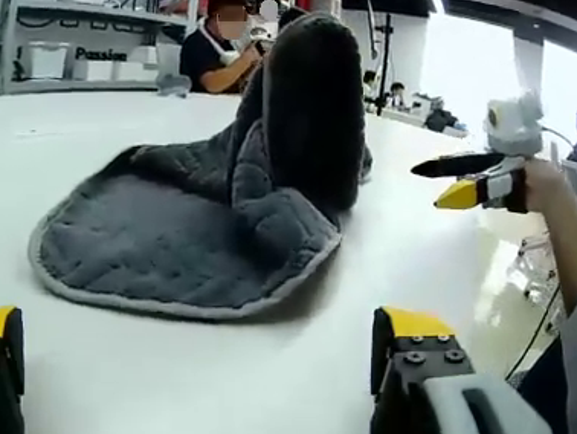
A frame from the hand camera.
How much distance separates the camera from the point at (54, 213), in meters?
0.173 m.
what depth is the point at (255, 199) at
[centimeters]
21.9 cm.
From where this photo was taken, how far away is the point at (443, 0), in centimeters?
436.9 cm.
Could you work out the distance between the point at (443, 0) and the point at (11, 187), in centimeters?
643.0 cm.
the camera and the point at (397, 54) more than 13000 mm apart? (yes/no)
No.
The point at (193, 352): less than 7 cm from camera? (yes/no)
No.
